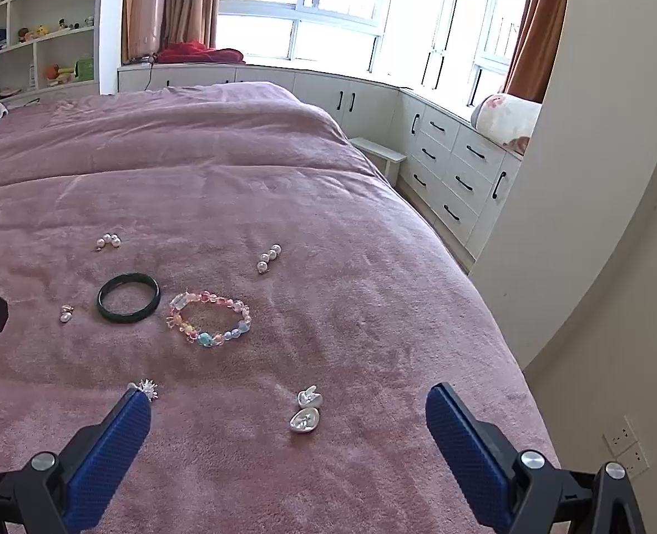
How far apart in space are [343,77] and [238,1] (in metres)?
1.024

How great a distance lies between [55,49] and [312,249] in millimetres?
1806

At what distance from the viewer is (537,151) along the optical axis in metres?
0.766

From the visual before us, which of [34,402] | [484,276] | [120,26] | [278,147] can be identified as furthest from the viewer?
[120,26]

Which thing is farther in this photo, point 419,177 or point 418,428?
point 419,177

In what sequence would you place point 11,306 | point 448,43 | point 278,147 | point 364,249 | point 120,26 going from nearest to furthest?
1. point 11,306
2. point 364,249
3. point 278,147
4. point 120,26
5. point 448,43

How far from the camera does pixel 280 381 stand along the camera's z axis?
28.1 centimetres

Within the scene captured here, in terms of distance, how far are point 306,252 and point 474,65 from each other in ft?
8.195

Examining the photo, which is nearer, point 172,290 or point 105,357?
point 105,357

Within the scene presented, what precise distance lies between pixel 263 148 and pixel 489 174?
3.574 ft

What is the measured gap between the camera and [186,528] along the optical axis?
156mm

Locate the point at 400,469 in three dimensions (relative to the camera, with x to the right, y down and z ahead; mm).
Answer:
(60, 153, 224)

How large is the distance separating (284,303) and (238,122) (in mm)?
595

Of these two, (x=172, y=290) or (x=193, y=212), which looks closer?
(x=172, y=290)

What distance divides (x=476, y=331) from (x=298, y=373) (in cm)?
22.7

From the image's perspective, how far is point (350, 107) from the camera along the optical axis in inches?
79.25

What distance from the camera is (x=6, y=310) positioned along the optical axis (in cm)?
9.5

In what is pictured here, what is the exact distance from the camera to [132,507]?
0.157m

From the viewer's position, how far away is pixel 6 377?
0.659 ft

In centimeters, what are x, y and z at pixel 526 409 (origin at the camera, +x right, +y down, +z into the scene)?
(21.8, 14.6, 29.9)

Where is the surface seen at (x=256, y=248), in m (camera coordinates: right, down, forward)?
(-0.088, -0.023, 0.411)

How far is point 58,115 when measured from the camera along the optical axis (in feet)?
2.940

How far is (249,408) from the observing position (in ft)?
0.825
